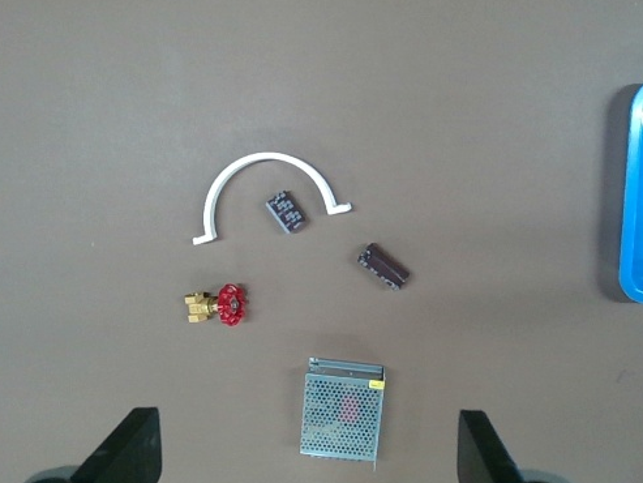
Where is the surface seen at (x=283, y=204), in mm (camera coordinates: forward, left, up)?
(619, 45, 45)

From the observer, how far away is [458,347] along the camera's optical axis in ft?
2.122

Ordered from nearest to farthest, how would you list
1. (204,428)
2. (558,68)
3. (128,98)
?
1. (558,68)
2. (128,98)
3. (204,428)

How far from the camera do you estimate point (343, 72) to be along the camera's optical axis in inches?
24.16

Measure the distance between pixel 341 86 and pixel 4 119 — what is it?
432 mm

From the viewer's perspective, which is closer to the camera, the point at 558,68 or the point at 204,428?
the point at 558,68

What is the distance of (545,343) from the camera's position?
0.636m

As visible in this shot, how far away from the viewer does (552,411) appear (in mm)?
647

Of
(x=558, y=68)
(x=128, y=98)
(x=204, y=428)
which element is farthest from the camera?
(x=204, y=428)

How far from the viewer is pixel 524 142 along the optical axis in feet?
1.989

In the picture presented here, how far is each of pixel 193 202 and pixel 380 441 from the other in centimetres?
40.0

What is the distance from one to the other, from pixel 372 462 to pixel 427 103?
0.475 metres

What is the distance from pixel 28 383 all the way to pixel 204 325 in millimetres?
265

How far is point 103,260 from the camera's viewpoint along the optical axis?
0.672 metres

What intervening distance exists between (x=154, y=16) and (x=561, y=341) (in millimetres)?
651

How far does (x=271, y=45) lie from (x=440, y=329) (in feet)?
1.352

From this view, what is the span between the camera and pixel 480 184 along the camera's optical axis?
24.30 inches

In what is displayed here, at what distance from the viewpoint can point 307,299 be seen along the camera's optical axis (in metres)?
0.656

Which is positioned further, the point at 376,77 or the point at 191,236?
the point at 191,236

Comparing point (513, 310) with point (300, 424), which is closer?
point (513, 310)

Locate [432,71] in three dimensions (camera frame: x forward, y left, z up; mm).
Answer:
(604, -134, 205)

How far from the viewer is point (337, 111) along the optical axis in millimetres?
620

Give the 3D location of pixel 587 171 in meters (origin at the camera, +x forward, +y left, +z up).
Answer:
(0.604, -0.325, 0.085)
